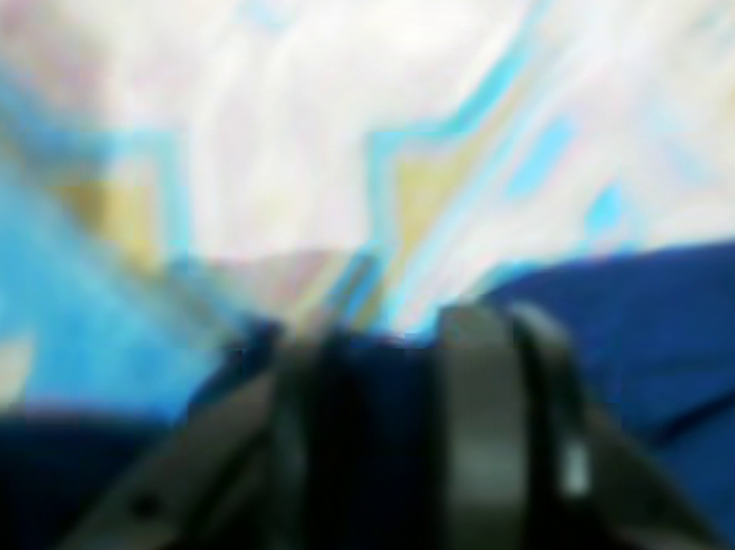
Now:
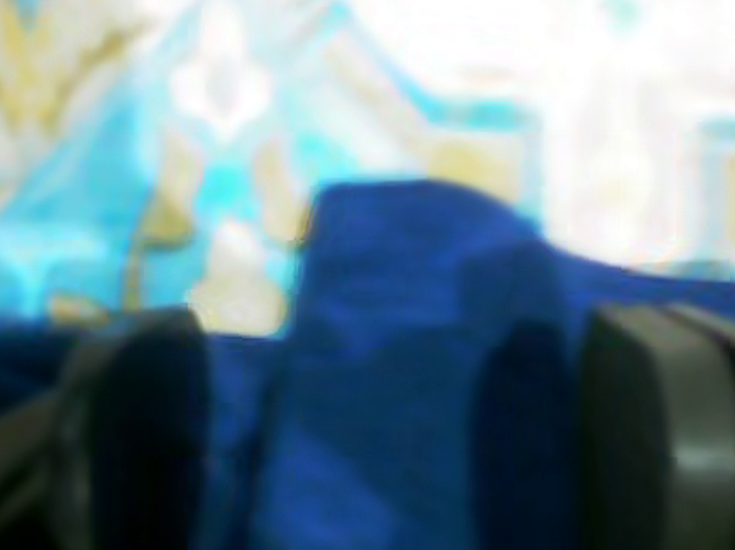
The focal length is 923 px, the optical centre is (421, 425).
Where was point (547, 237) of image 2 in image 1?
[205, 263]
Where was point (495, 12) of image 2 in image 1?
[119, 28]
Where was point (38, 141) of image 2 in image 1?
out of view
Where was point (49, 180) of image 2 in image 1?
out of view
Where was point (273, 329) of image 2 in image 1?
out of view
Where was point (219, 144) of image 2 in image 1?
out of view
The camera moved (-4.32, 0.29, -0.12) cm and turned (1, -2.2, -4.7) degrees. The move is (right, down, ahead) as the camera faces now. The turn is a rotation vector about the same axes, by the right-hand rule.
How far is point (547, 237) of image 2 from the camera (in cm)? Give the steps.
In image 1: (205, 263)
Lens distortion: small
Without the rotation = (205, 263) rotated by (-1, 2.2, 4.7) degrees = (256, 265)
Parallax in x = 256 - 547 = -291 px
Pixels from centre = 256 - 421 = -165 px
Depth = (focal length * move right - pixels from centre * move ahead) / parallax = (923 * (-4.32) - (-165) * (-0.12)) / (-291) = (-3987.36 - 19.8) / (-291) = -4007.16 / (-291) = 13.8 cm
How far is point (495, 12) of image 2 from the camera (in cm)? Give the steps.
In image 1: (119, 28)
Lens distortion: small
Without the rotation = (119, 28) rotated by (-1, 2.2, 4.7) degrees = (192, 30)
Parallax in x = 192 - 495 = -303 px
Pixels from centre = 192 - 421 = -229 px
Depth = (focal length * move right - pixels from centre * move ahead) / parallax = (923 * (-4.32) - (-229) * (-0.12)) / (-303) = (-3987.36 - 27.48) / (-303) = -4014.84 / (-303) = 13.3 cm
